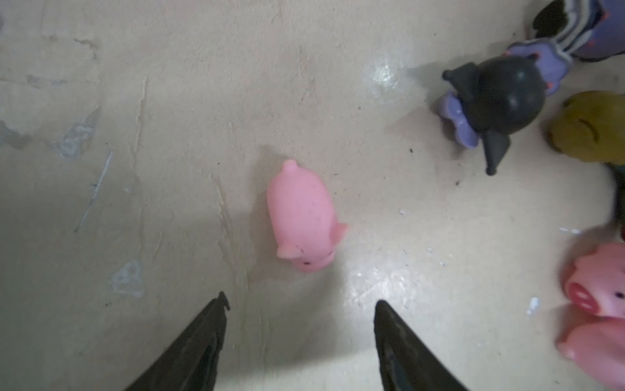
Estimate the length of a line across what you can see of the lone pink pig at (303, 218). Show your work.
Actual size ≈ 3.8 cm
Edge pixels: (267, 197), (341, 240)
Size in pixels = √((341 − 267)² + (240 − 197)²) = 86 px
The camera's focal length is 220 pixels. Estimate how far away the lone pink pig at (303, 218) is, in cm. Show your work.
Depth = focal length × actual size / size in pixels = 220 × 3.8 / 86 = 9.7 cm
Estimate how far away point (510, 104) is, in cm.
10.1
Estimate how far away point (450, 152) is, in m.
0.13
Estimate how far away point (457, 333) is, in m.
0.12
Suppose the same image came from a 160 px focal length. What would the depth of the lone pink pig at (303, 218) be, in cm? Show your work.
Depth = focal length × actual size / size in pixels = 160 × 3.8 / 86 = 7.1 cm
